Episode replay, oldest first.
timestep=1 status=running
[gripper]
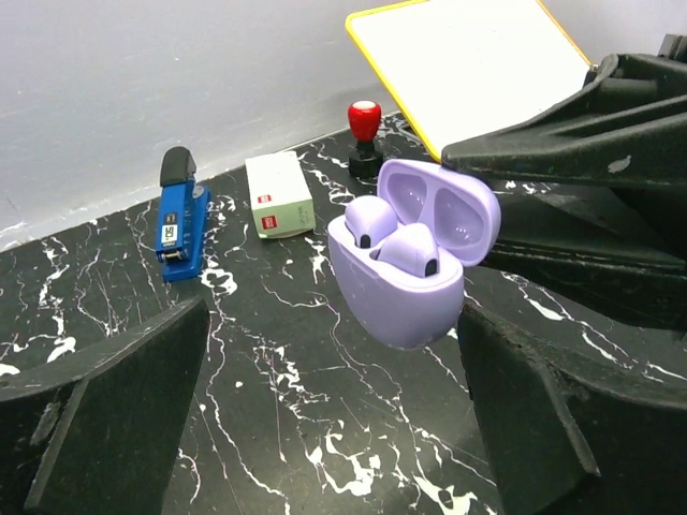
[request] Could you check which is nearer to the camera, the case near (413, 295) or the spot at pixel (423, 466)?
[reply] case near (413, 295)
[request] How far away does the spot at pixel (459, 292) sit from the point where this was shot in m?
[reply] 0.105
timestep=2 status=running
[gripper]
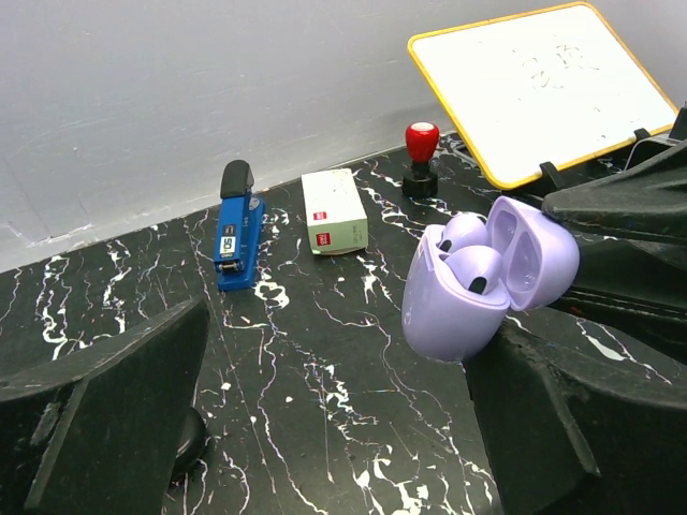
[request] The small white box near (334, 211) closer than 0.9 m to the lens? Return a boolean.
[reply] True
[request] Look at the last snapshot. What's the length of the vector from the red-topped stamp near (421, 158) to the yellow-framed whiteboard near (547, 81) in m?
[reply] 0.192
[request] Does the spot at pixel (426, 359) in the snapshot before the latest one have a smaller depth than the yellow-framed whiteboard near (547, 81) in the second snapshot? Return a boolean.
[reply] True
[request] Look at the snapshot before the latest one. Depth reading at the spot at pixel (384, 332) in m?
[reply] 0.118
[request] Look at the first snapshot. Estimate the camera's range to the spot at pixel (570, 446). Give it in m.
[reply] 0.078
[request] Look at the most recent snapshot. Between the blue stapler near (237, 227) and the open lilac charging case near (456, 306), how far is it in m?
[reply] 0.307
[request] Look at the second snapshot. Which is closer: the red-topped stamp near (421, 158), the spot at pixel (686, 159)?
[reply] spot at pixel (686, 159)
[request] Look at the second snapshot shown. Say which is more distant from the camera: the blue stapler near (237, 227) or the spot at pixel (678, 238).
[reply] blue stapler near (237, 227)
